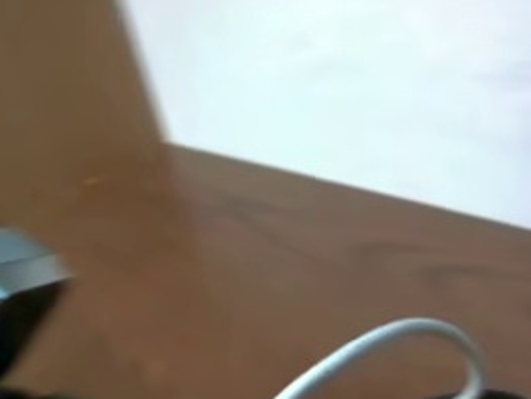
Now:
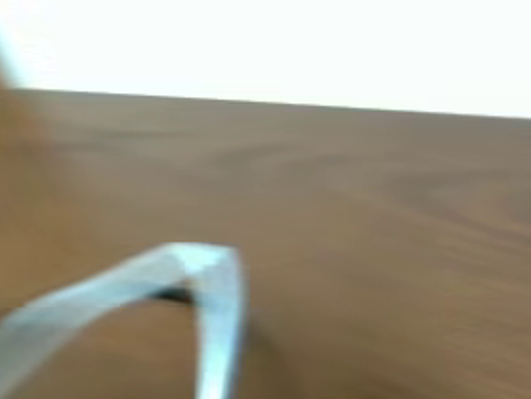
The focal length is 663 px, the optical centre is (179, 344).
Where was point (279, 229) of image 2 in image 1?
[408, 332]
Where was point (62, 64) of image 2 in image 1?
[218, 130]
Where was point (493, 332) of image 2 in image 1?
out of view
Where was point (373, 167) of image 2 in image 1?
[516, 290]
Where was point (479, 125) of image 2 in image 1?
out of view
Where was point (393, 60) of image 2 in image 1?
out of view
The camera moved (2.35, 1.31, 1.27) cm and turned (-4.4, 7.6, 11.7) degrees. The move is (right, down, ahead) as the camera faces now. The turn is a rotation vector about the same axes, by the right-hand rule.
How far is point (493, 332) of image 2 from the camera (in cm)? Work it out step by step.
Same point in image 1: out of view, so can't triangulate
Depth by eye ≈ 41.0 cm
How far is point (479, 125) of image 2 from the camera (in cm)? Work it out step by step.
Same point in image 1: out of view, so can't triangulate
Depth by eye ≈ 55.0 cm
